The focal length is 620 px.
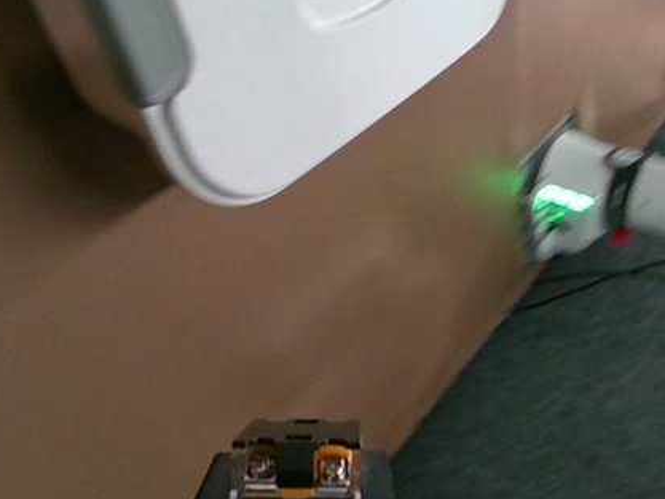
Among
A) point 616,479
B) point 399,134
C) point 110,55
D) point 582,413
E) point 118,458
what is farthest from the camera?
point 582,413

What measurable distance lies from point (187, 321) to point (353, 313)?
242 millimetres

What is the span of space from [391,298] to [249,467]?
2.161 feet

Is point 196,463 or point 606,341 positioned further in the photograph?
point 606,341

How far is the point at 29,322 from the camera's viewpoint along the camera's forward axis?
437 mm

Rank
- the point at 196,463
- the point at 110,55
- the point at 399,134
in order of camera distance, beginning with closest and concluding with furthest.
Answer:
the point at 110,55
the point at 196,463
the point at 399,134

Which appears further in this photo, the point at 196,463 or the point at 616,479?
the point at 616,479

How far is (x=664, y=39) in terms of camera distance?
1.297 metres

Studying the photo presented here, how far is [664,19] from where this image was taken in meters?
1.258

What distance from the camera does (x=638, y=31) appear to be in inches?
45.92

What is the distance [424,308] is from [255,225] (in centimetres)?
36.4

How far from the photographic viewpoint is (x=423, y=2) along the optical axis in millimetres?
414

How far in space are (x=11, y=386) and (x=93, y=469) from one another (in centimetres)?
11.7

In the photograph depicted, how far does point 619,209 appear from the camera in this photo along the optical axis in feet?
3.033

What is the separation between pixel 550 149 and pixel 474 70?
288 mm

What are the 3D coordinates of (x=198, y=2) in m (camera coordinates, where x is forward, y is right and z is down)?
(0.293, -0.063, -0.117)

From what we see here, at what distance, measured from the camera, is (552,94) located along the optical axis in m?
0.961

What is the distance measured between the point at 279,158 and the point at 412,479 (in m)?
0.698

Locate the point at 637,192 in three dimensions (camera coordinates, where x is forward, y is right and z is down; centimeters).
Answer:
(90.3, 45.0, -8.5)

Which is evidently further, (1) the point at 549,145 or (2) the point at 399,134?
(1) the point at 549,145

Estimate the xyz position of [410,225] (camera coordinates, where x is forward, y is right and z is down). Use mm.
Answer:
(767, 97, -30)

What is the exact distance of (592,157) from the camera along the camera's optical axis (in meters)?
0.957

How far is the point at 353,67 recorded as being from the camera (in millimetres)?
382
